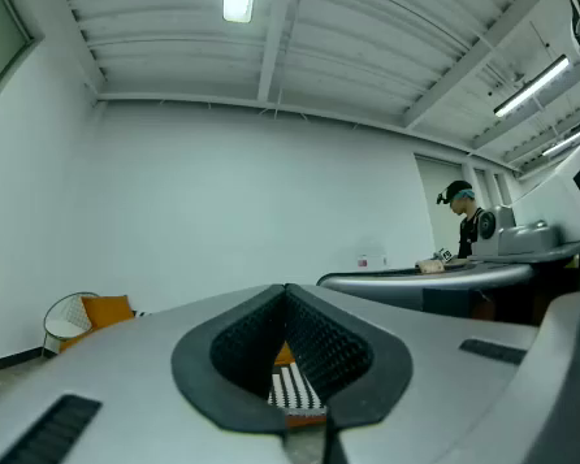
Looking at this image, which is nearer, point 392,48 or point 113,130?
point 392,48

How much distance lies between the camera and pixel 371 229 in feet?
7.755

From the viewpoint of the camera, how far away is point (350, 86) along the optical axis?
203.2 cm

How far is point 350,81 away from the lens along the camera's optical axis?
76.67 inches

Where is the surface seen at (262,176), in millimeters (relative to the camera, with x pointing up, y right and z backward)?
(629, -320, -2142)

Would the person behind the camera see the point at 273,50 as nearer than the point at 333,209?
Yes

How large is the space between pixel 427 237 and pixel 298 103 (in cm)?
262.9

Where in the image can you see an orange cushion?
[109, 311]

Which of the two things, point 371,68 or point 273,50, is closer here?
point 273,50

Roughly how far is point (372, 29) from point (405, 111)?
1.578 meters

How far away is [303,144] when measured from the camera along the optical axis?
7.720 feet

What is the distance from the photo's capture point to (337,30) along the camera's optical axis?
1.278 m

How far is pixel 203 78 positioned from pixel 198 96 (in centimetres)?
25.3

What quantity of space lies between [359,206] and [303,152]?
0.983 meters

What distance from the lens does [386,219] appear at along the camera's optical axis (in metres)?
2.452

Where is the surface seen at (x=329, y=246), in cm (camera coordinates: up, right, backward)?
(-16.5, 43.9, -219.2)

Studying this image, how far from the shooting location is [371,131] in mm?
2716

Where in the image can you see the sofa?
(291, 387)

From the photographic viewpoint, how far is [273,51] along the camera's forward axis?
1.374 metres
